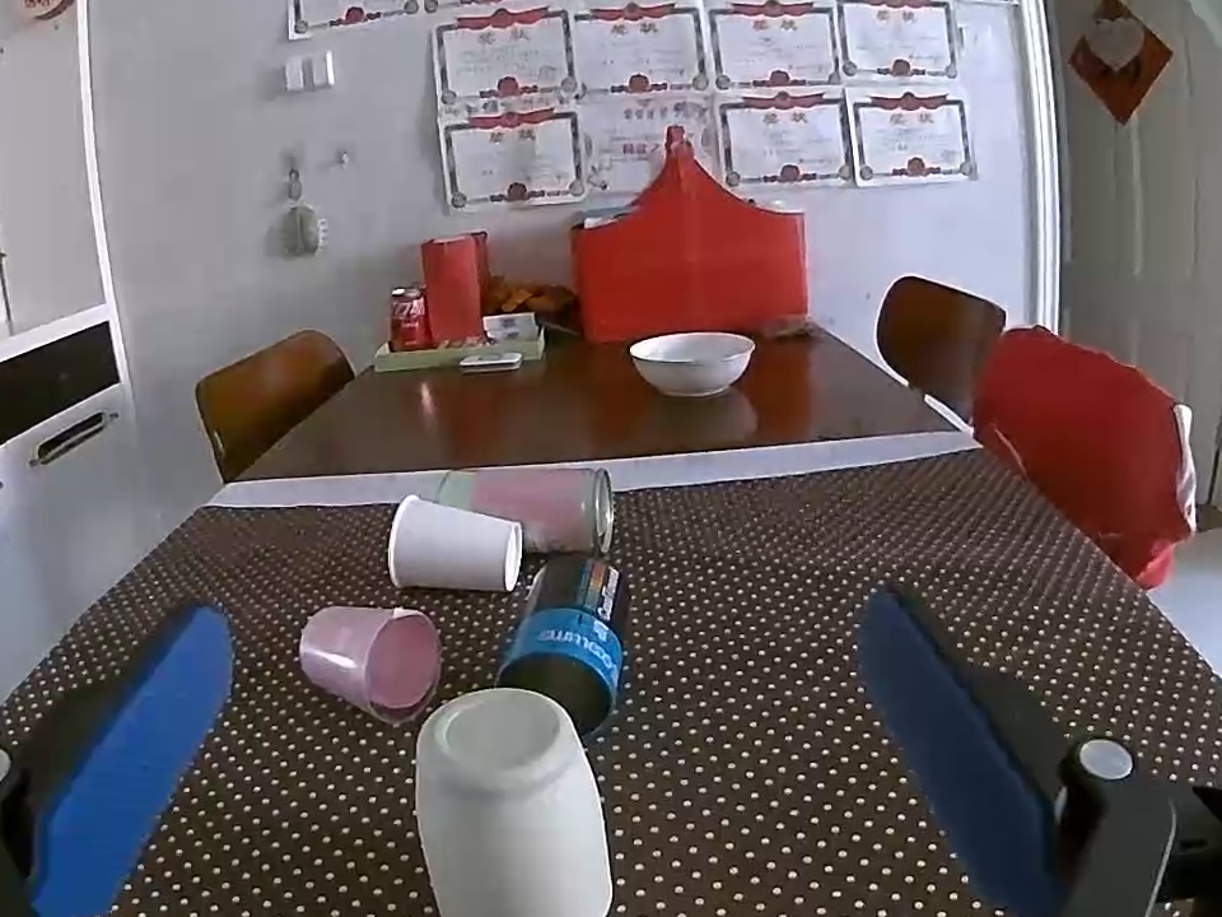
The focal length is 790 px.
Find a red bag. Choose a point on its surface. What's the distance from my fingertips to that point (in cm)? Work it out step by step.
Where the fingertips would meet: pixel (550, 593), depth ≈ 12.9 cm
Red bag: pixel (688, 273), depth ≈ 136.9 cm
Forward = object depth - fingertip depth = 136.9 - 12.9 = 124.0 cm
Right of the fingertips ≈ 25.4 cm
Down from the fingertips ≈ -22.1 cm
Total distance = sqrt(forward^2 + right^2 + down^2) = sqrt(124.0^2 + 25.4^2 + (-22.1)^2) = 128.5 cm
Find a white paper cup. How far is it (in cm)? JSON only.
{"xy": [514, 834], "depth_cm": 25.3}
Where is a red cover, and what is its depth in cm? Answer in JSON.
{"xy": [1082, 445], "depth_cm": 70.7}
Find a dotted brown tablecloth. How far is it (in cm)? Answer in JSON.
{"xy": [796, 736], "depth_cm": 39.1}
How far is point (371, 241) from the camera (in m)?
1.611
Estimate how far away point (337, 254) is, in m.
1.623
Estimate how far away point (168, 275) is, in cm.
166.0
